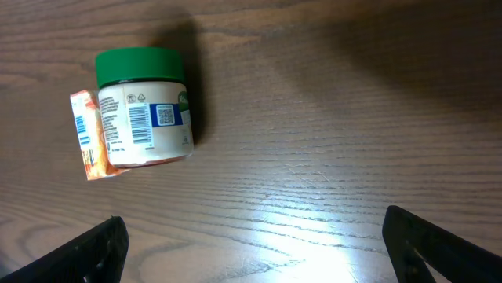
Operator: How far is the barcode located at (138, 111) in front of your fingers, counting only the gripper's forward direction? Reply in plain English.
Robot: For the fingertips to be even with the barcode located at (138, 111), the arm must advance 3.8 in.
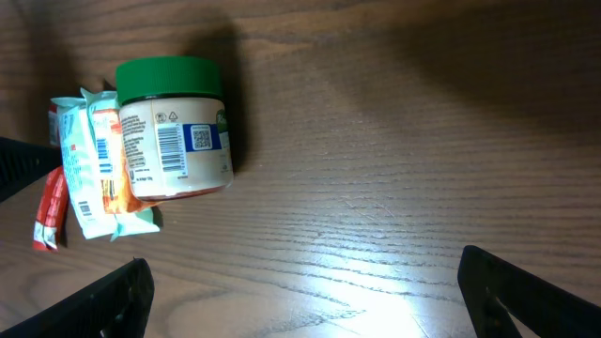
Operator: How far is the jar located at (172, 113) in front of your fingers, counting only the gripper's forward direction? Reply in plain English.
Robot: For the fingertips to be even with the jar located at (172, 113), the arm must advance 4.1 in.
